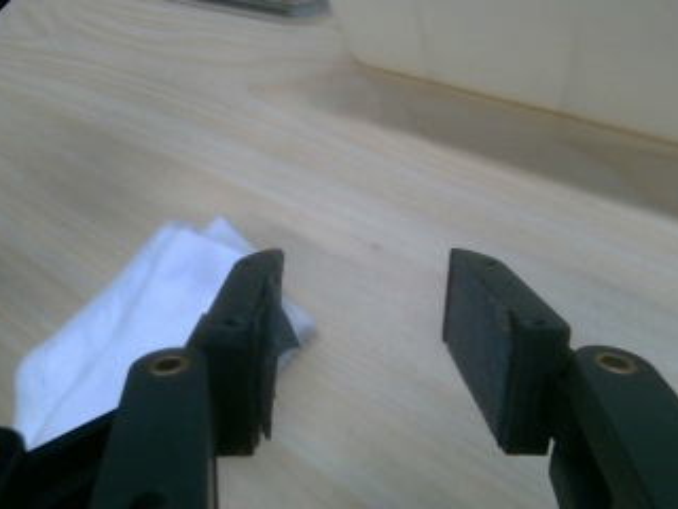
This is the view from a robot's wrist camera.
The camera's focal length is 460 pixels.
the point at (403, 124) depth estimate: 20.2cm
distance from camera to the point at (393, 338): 16.5cm
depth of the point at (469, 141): 18.9cm
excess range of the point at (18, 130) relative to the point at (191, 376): 21.7cm
